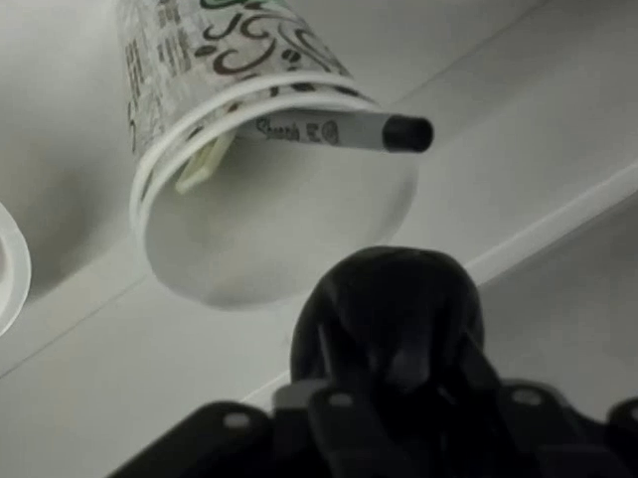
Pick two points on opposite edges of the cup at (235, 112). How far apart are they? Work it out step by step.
Physical span ≈ 7.0 cm
Opposite edges: (133, 180), (330, 51)
Span in the image = sqrt((330 - 133)^2 + (180 - 51)^2) = 235 px
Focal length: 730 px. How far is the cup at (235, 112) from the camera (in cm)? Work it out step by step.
Distance from the camera = focal length * physical span / span in the image = 730 * 7.0 / 235 = 21.7 cm
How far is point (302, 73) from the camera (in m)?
0.201
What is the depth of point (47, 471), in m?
0.429
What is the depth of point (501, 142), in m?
0.358
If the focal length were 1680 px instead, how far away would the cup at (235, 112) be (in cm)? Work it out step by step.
Distance from the camera = focal length * physical span / span in the image = 1680 * 7.0 / 235 = 50.0 cm
